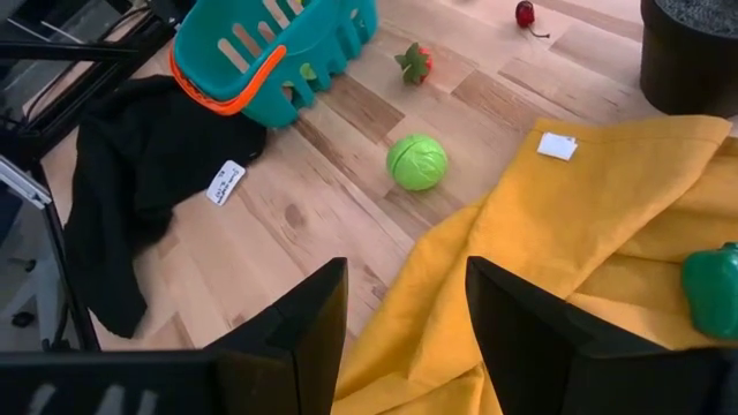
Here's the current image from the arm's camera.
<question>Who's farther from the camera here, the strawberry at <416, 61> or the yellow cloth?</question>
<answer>The strawberry.</answer>
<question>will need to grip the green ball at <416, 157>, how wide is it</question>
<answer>It's about 5.0 centimeters across.</answer>
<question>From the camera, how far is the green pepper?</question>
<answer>It's roughly 21.9 centimeters from the lens.</answer>
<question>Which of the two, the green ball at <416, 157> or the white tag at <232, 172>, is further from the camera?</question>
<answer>the white tag</answer>
